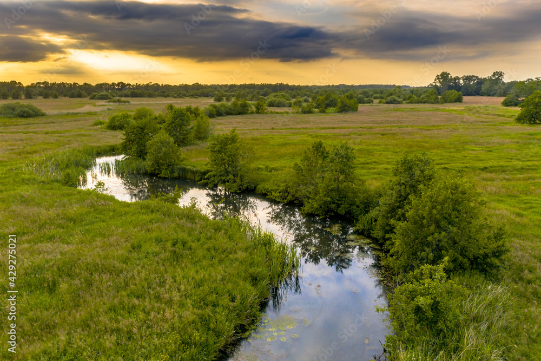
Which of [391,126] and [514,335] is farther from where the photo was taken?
[391,126]

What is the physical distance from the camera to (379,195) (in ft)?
67.7

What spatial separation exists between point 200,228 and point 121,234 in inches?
163

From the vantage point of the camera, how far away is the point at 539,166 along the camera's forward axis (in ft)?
98.8

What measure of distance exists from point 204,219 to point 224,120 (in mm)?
63832

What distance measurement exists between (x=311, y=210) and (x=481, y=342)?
1420 cm

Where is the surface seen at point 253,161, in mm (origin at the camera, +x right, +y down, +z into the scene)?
(-2110, -2344, 35875)

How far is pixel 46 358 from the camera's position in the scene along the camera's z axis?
314 inches

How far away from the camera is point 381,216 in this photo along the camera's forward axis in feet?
57.3

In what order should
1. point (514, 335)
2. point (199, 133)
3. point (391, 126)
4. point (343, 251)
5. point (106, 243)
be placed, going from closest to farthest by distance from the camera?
point (514, 335)
point (106, 243)
point (343, 251)
point (199, 133)
point (391, 126)

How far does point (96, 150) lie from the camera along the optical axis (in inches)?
1687

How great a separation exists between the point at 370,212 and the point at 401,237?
5796mm

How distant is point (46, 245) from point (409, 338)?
51.9 feet

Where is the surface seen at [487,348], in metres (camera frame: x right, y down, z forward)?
(6.16, 4.76, 8.22)

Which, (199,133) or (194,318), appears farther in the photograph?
(199,133)

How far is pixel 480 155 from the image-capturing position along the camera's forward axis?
118 ft

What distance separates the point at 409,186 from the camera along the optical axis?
1591cm

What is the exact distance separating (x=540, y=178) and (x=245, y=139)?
120 ft

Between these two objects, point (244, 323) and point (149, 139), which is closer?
point (244, 323)

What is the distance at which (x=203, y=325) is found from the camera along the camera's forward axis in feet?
33.1

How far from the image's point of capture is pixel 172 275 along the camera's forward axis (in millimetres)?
12211

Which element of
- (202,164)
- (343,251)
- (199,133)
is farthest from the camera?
(199,133)

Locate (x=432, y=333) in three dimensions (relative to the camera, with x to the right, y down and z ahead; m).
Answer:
(5.13, 4.85, 9.18)
